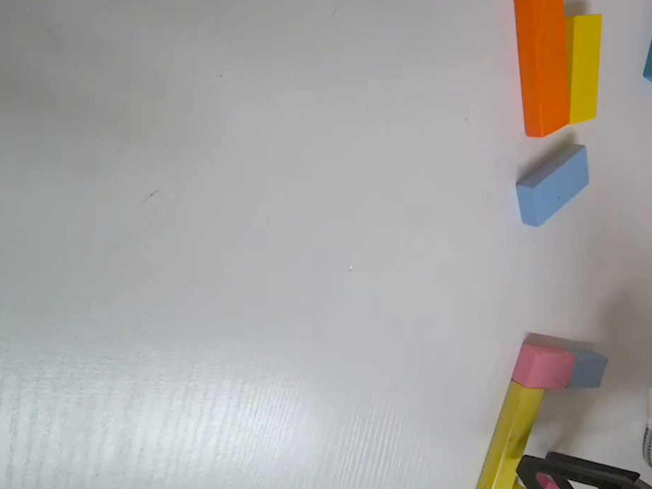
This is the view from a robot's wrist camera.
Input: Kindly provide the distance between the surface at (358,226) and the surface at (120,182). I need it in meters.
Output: 0.106 m
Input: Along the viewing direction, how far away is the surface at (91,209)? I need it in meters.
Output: 0.195 m
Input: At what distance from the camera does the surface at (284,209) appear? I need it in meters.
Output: 0.229 m
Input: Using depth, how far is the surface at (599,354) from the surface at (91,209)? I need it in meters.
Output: 0.411 m
